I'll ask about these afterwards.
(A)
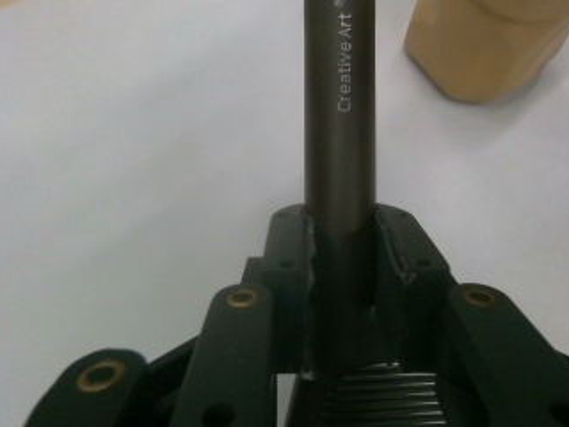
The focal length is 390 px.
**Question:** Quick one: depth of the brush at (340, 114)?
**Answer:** 7.9cm.

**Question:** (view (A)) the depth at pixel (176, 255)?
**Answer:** 17.7cm.

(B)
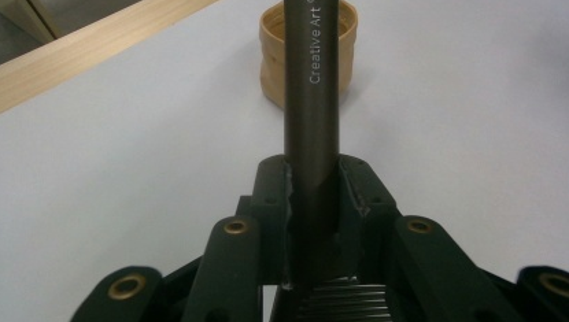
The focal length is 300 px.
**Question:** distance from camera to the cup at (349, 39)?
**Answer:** 21.9cm.

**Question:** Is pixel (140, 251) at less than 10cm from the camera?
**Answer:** No.

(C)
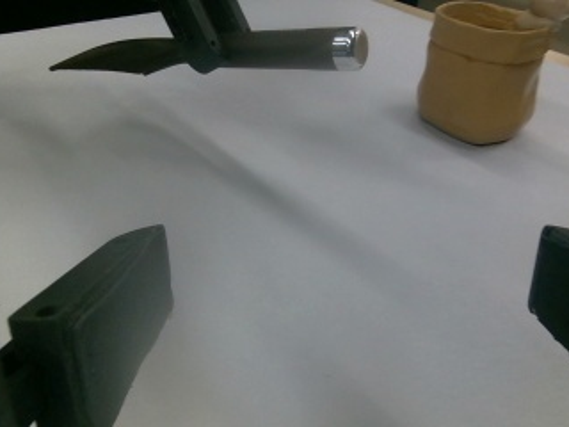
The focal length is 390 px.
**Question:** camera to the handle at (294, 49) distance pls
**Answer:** 18.4cm.

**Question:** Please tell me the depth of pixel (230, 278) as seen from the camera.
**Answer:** 19.3cm.

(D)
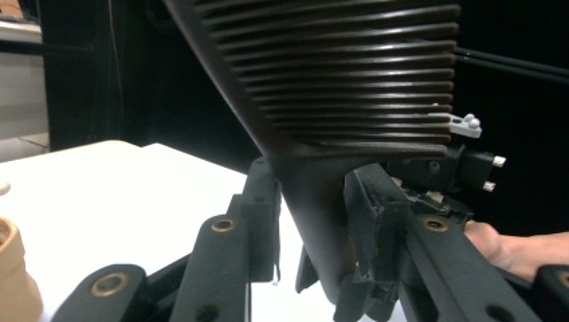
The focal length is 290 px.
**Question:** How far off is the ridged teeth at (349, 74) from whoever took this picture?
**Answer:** 6.2cm.

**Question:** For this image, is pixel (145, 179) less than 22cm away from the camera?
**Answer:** No.

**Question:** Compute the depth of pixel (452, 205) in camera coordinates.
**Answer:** 19.8cm.

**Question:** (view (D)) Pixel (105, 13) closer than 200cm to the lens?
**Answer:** Yes.

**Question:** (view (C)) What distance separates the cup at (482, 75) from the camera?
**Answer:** 24.0cm.

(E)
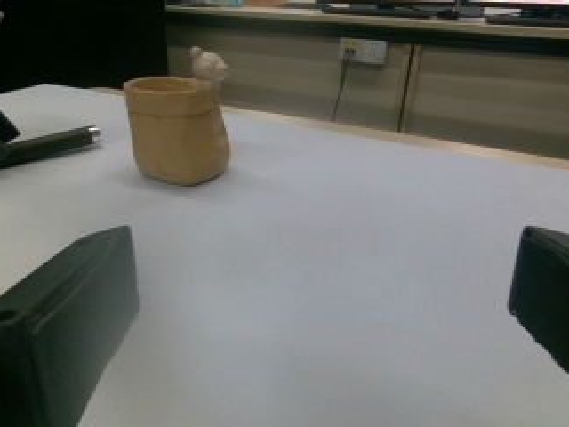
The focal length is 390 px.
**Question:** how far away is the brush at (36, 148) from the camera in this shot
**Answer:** 36.4cm.

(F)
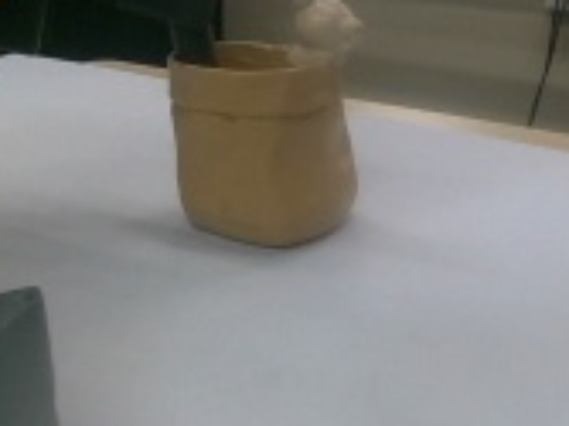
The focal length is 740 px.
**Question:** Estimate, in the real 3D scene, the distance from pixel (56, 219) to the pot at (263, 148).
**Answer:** 12.1cm.

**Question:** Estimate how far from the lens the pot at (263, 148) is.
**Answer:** 31.4cm.

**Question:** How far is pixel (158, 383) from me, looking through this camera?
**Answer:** 24.4cm.

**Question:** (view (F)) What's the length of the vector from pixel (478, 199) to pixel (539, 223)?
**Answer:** 3.8cm.

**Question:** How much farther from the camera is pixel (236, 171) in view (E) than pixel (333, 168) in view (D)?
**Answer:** 28.4cm.

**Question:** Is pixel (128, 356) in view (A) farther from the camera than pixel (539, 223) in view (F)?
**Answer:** No.

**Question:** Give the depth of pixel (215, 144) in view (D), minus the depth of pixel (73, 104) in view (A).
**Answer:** 111.9cm.

